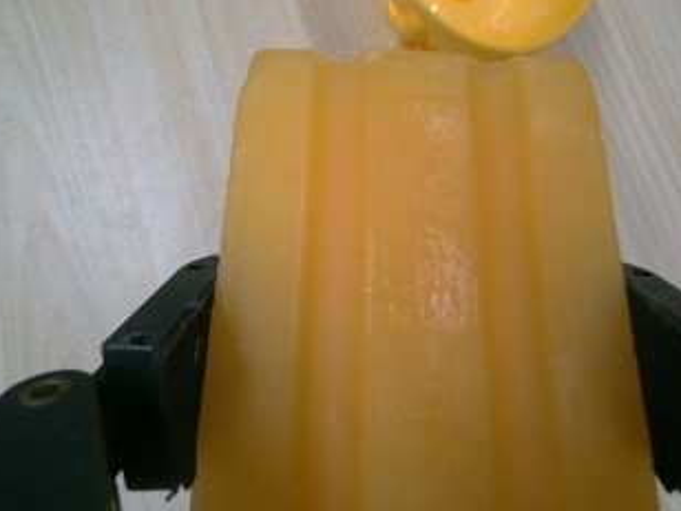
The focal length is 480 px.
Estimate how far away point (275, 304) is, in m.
0.08
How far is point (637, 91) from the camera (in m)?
0.20
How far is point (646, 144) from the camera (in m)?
0.19
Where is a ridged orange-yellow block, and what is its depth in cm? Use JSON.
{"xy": [423, 381], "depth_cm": 7.2}
